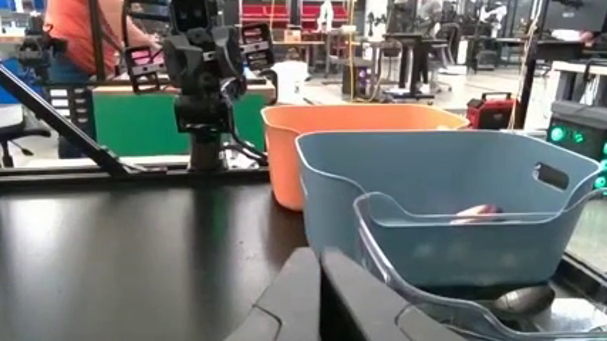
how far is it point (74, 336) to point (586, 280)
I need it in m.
About 0.477 m, straight-line.
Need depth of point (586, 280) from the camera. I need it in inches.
Maybe 18.3 in.
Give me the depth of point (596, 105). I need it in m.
About 3.107 m.
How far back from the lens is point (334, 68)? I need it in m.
Around 4.438 m.
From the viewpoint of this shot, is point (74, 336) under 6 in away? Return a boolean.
false
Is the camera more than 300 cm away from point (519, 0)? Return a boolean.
true
